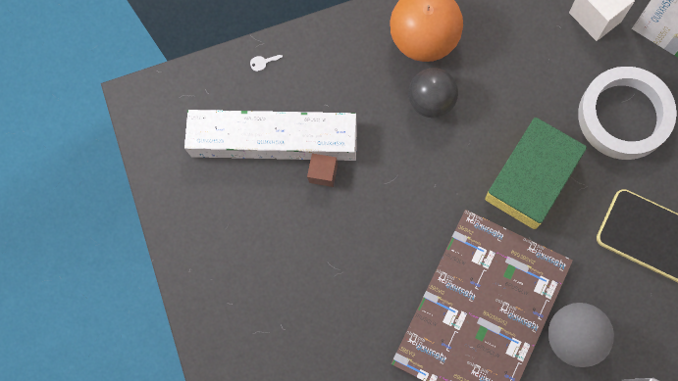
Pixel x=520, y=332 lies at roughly 35 inches from the camera.
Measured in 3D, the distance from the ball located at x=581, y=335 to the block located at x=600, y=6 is 15 inches.
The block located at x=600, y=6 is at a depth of 36 inches.
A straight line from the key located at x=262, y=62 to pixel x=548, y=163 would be 14 inches long.
